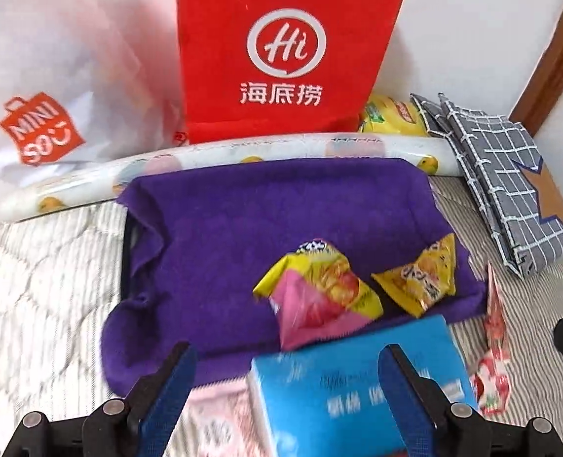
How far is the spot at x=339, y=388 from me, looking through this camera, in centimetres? About 16.7 cm
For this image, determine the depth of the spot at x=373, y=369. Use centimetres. About 17.6 cm
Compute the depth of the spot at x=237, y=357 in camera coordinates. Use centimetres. About 19.8 cm
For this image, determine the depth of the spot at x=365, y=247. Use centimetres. About 31.2 cm
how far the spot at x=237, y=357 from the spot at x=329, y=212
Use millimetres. About 195 mm
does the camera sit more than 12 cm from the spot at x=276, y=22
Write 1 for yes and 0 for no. 1
